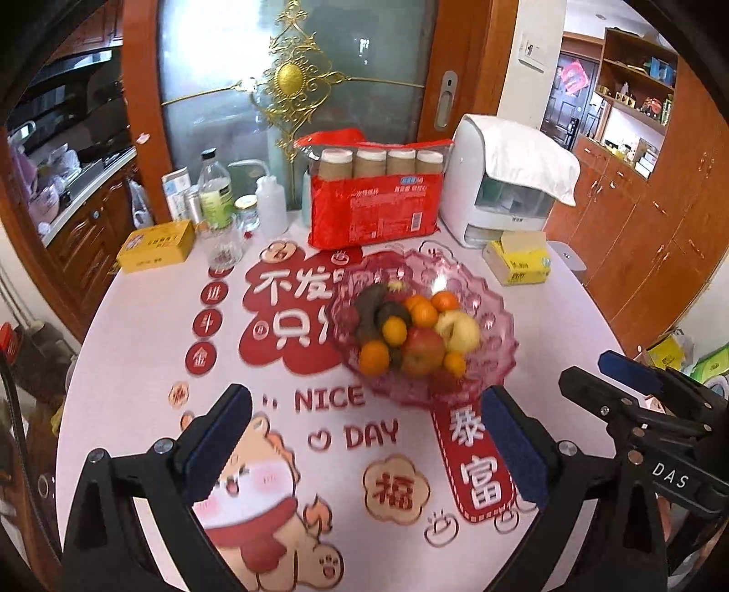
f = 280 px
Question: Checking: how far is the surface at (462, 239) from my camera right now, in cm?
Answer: approx. 57.4 cm

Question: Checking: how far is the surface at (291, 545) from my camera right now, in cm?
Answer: approx. 22.2 cm

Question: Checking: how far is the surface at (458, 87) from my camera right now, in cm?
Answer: approx. 46.0 cm

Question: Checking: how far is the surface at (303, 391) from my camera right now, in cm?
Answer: approx. 35.4 cm

